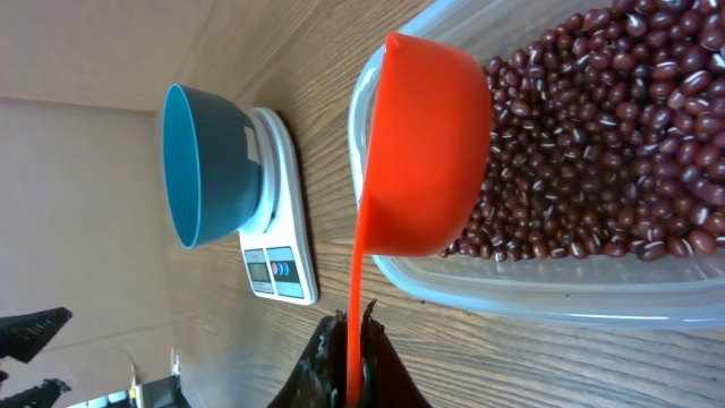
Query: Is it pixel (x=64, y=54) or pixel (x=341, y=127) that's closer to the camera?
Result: Pixel (x=341, y=127).
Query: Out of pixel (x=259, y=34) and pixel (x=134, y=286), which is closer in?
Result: Pixel (x=259, y=34).
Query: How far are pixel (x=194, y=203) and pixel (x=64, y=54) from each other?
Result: 535 millimeters.
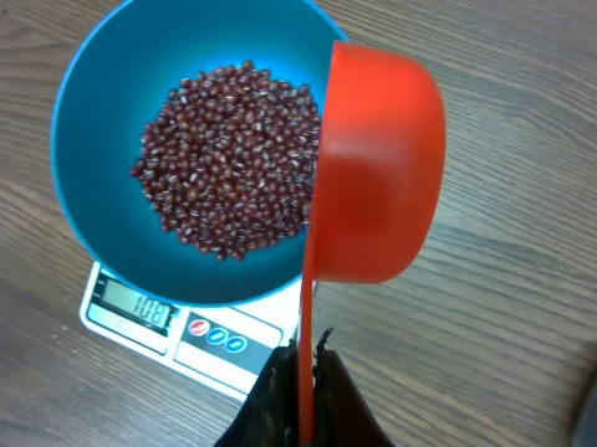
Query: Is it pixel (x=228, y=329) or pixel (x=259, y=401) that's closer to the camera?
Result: Pixel (x=259, y=401).
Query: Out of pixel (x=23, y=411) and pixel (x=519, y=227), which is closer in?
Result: Pixel (x=519, y=227).
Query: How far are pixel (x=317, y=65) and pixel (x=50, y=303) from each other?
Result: 272 millimeters.
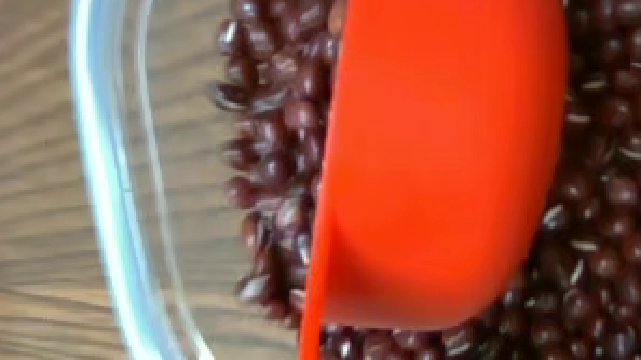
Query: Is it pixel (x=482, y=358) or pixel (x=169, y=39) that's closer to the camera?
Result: Pixel (x=482, y=358).
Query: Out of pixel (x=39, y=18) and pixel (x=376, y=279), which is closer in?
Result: Pixel (x=376, y=279).
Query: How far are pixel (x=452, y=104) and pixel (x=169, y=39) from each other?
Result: 138 millimeters.
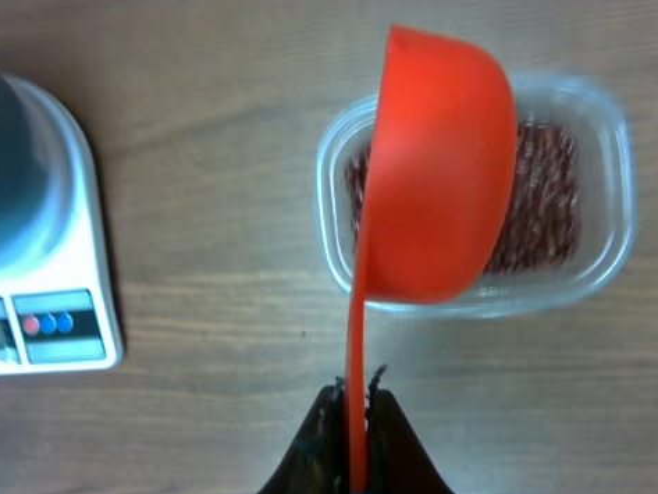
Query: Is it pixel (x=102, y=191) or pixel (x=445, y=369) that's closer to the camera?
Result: Pixel (x=445, y=369).
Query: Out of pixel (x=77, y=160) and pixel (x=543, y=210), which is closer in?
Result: Pixel (x=543, y=210).
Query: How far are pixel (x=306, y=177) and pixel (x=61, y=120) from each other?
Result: 177 millimeters.
